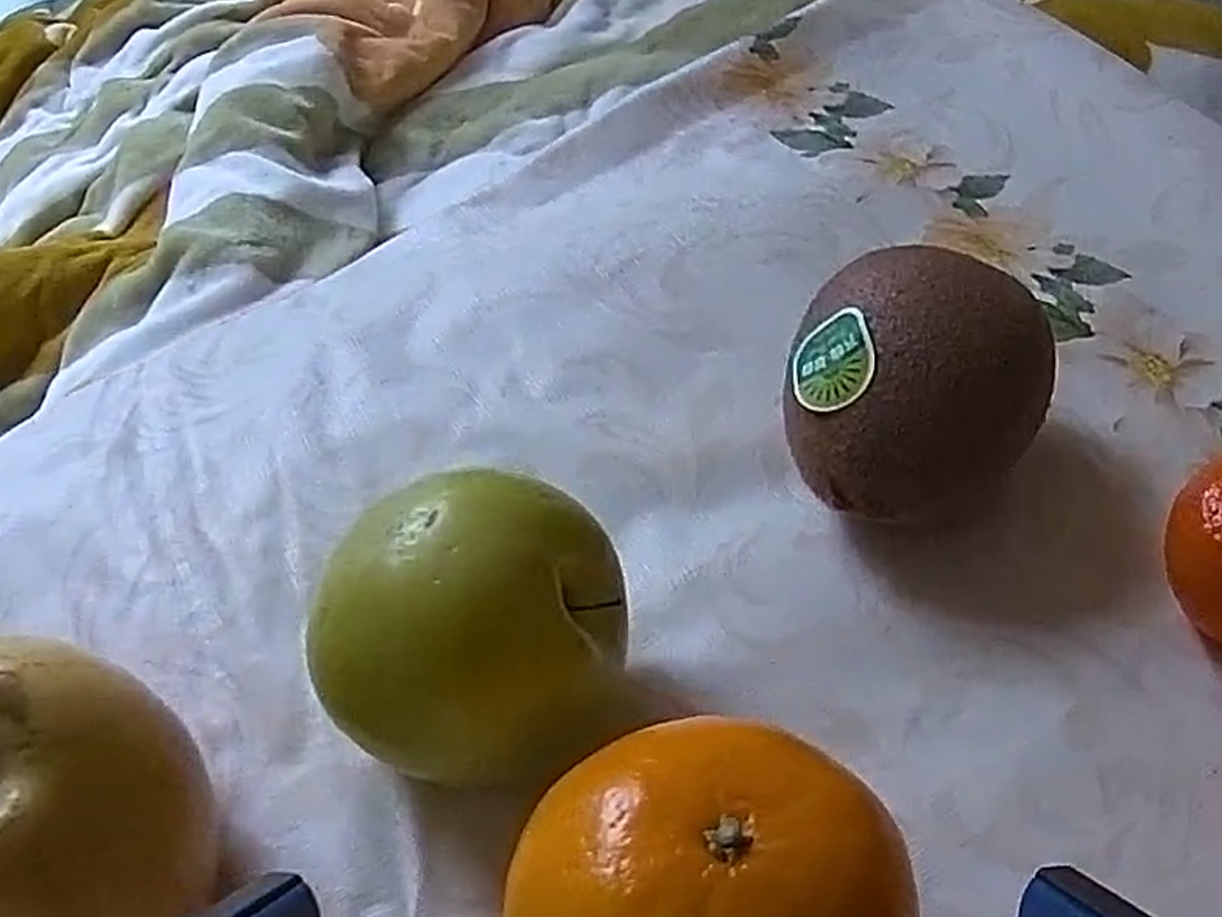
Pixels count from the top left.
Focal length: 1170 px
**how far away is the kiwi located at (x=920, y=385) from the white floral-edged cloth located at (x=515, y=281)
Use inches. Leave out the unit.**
4.9

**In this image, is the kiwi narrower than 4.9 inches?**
yes

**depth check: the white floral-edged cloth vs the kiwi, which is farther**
white floral-edged cloth

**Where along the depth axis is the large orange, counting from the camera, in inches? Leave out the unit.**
5.5

